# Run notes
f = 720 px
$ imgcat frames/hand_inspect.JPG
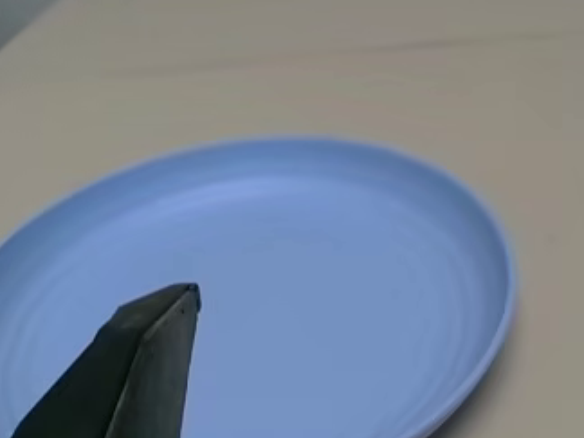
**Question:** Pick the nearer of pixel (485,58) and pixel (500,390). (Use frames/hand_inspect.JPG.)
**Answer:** pixel (500,390)

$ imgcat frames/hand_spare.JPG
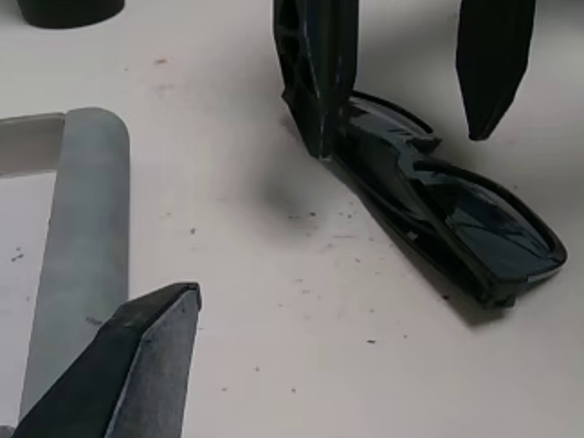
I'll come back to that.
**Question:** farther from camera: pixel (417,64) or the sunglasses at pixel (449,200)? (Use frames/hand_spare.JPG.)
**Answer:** pixel (417,64)

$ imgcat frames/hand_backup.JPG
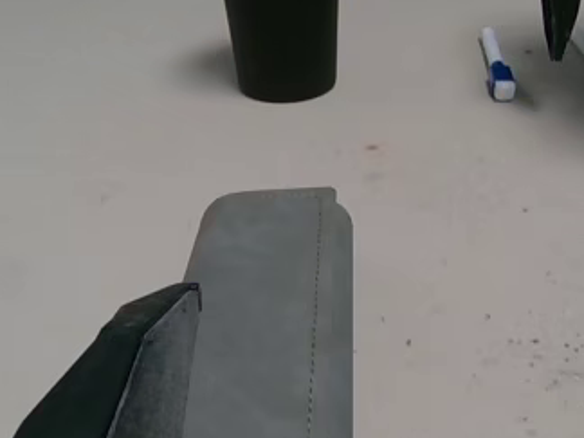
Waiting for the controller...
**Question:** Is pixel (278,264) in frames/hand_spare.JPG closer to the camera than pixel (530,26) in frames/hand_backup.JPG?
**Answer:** yep

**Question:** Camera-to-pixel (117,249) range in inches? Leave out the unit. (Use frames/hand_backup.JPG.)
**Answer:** 12.2

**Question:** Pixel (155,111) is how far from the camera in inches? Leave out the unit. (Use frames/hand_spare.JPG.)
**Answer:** 12.7

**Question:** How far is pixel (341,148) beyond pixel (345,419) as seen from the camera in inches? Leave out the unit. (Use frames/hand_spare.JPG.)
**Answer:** 3.5

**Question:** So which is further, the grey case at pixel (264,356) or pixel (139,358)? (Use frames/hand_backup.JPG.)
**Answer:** grey case at pixel (264,356)

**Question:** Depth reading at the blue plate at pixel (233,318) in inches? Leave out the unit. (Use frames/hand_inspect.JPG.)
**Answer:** 10.2

